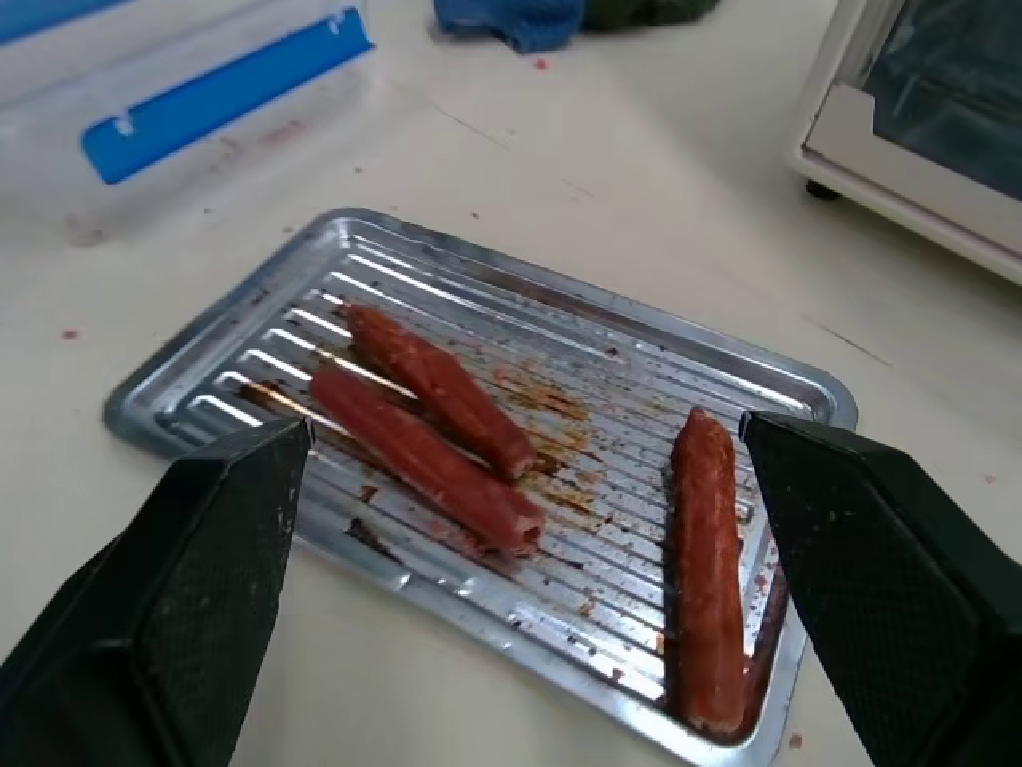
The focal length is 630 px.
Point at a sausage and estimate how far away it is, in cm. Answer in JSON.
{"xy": [706, 569], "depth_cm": 17.7}
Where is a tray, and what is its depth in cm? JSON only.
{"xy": [288, 344], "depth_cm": 25.5}
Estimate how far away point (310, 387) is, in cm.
23.2
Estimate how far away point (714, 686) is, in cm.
16.1
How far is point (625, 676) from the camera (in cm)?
17.5
